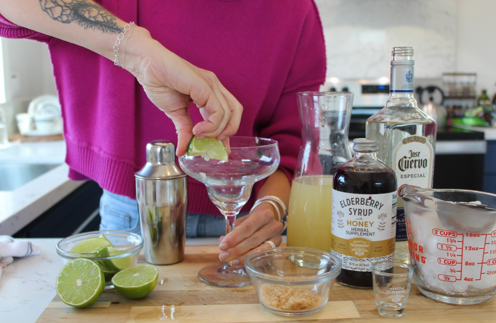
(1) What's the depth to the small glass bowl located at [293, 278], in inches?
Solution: 28.8 in
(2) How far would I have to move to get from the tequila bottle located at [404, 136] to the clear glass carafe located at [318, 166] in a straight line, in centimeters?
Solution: 11.1 cm
